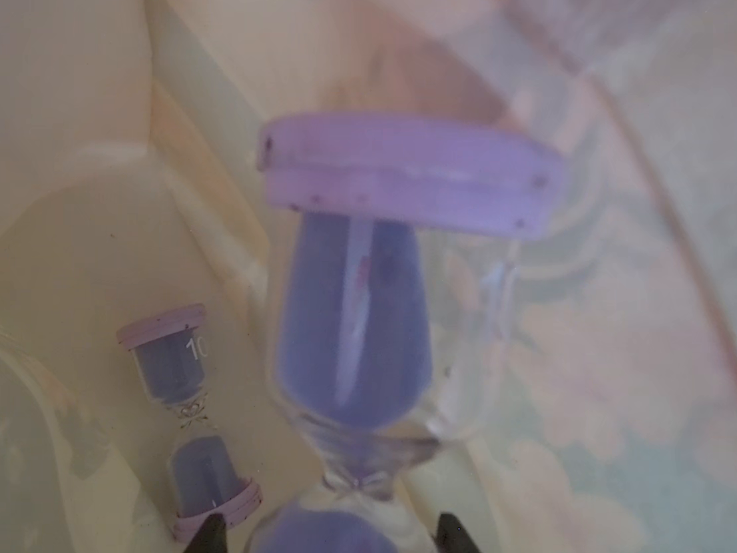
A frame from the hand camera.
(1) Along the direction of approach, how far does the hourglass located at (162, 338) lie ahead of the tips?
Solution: Close to 0.127 meters.
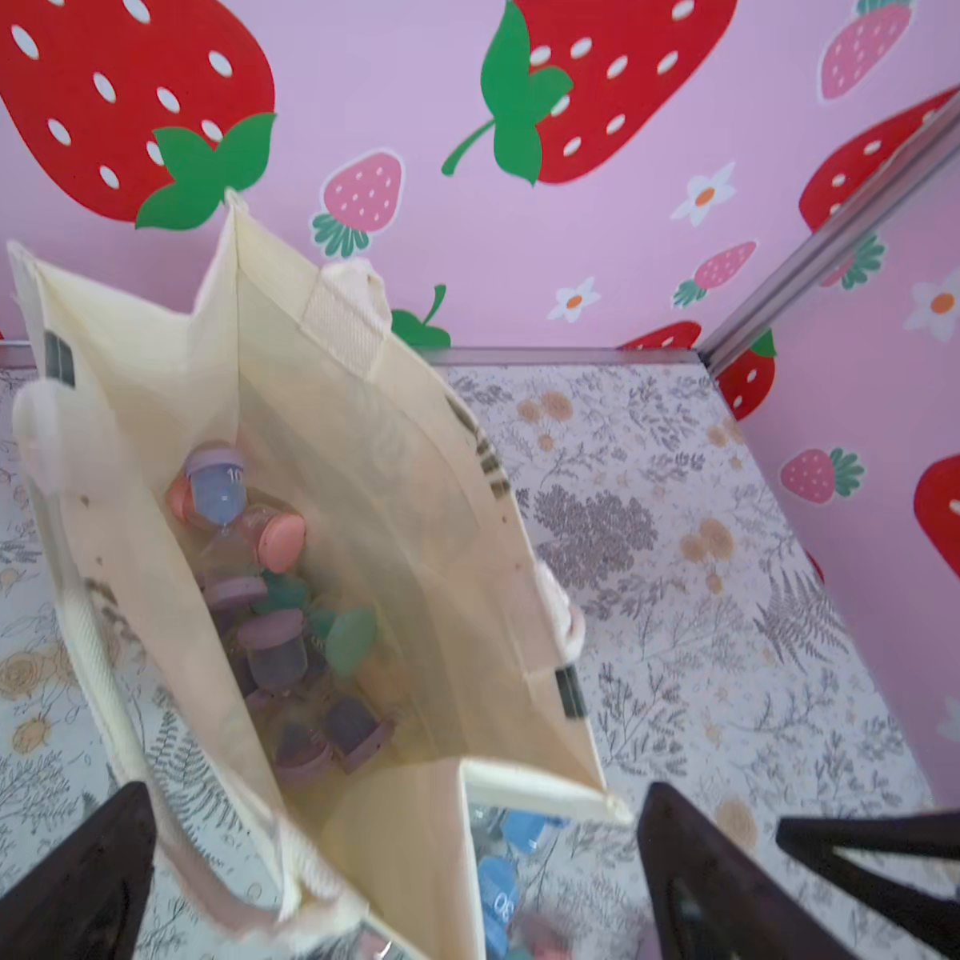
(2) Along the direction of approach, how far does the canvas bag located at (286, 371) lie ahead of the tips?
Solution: Close to 0.223 meters.
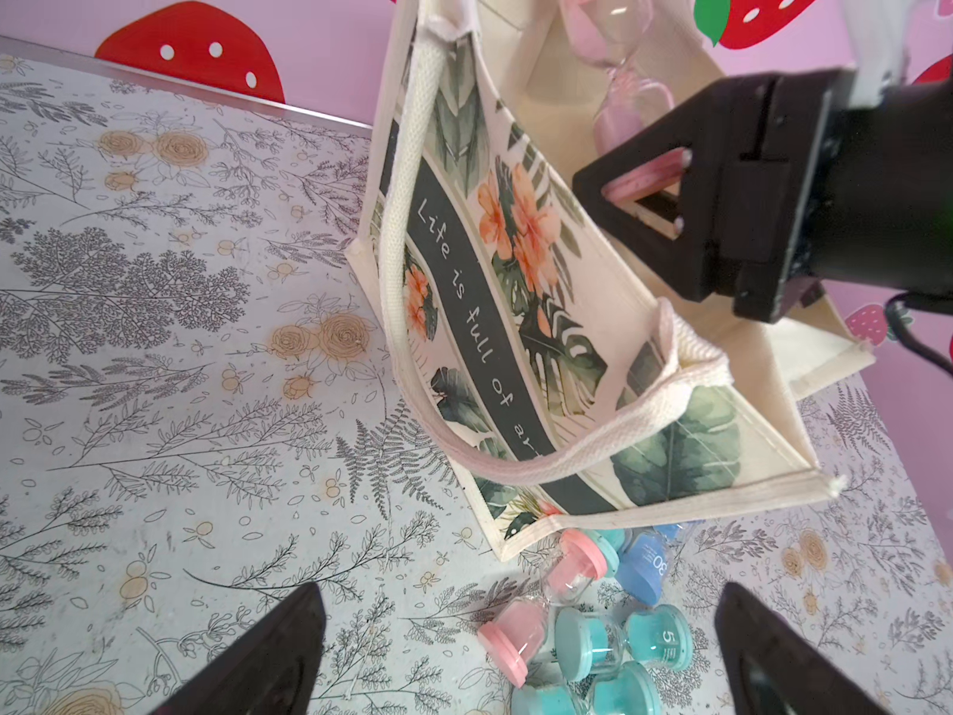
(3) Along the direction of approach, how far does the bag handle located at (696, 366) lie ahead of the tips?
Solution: Close to 0.043 meters.
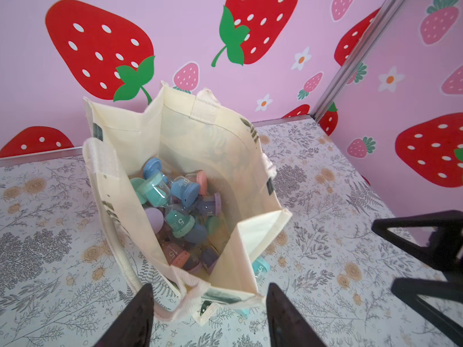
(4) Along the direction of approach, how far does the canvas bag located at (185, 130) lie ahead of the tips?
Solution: Close to 0.254 meters.
